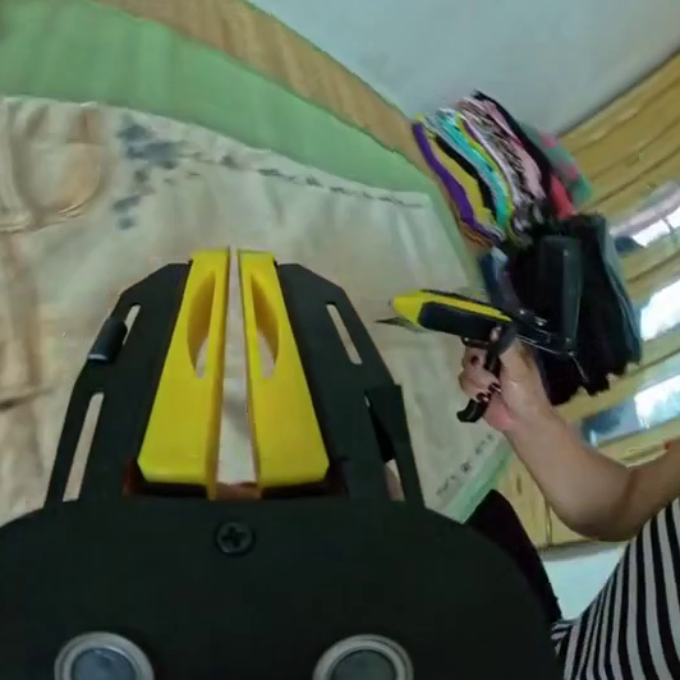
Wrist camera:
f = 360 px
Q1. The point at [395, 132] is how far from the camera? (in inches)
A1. That's 39.8 inches.

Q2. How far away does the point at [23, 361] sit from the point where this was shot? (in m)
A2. Somewhere near 0.195 metres.

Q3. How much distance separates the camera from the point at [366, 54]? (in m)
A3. That's 0.891 metres.

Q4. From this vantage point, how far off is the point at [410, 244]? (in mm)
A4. Looks like 769 millimetres.

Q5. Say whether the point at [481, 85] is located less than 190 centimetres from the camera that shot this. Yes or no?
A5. Yes

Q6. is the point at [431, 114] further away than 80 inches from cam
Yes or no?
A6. No

